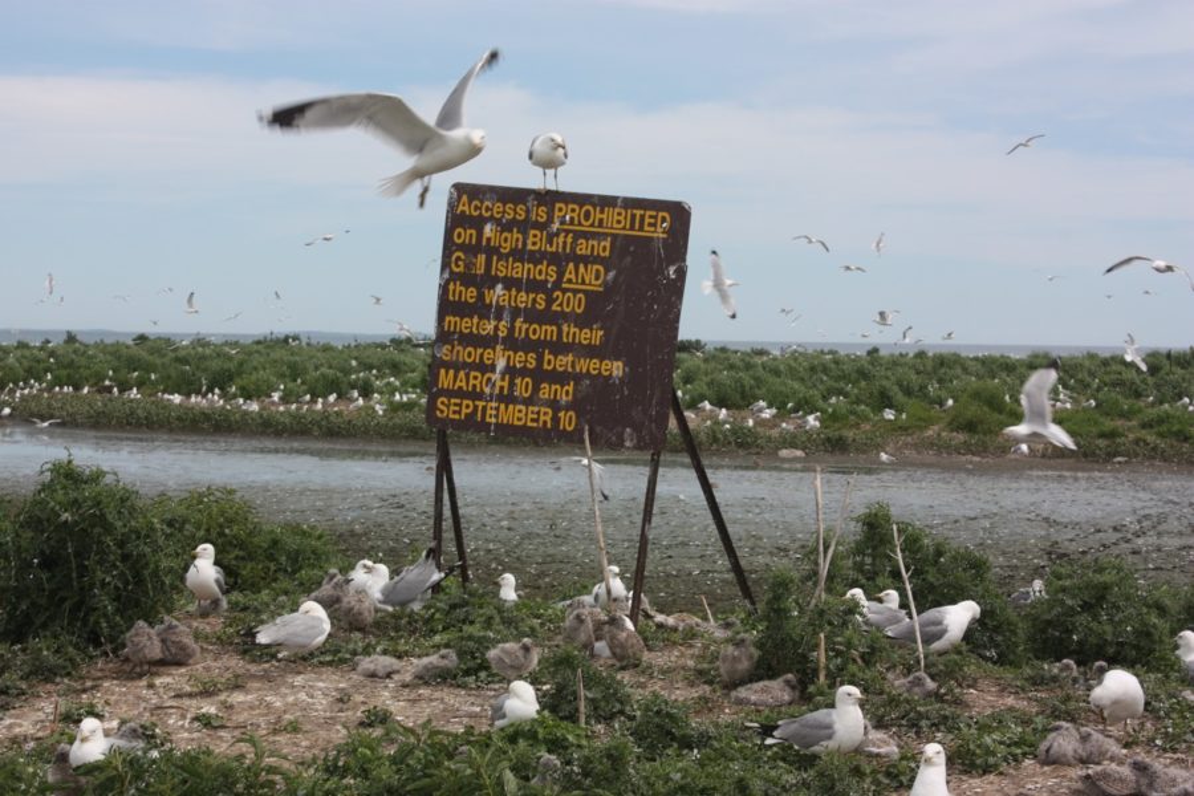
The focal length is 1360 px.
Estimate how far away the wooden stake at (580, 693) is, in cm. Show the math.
Edge pixels: (580, 667), (582, 726)
Physical size: about 36.3 cm
Apparent size = sqrt((582 - 580)^2 + (726 - 667)^2) = 59 px
Distance = focal length * physical size / apparent size = 1360 * 36.3 / 59 = 836.7 cm
